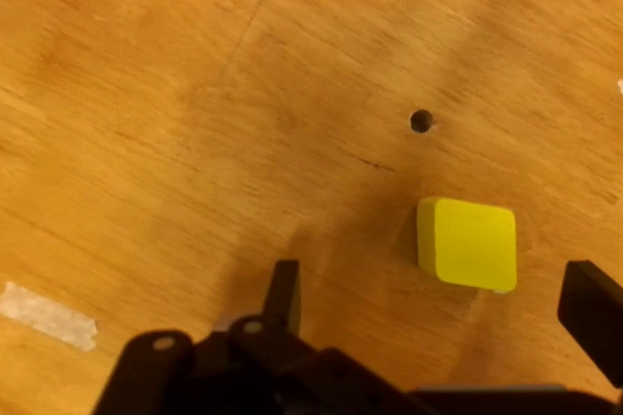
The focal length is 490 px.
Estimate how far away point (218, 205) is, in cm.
19.8
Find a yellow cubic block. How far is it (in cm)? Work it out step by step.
Location: (465, 230)
Edge pixels: (460, 284), (474, 203)
Span in the image = sqrt((474 - 460)^2 + (284 - 203)^2) = 82 px
Real span ≈ 2.9 cm
Depth = focal length * real span / span in the image = 490 * 2.9 / 82 = 17.3 cm
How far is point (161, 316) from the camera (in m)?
0.20
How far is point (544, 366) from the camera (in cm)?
20.4
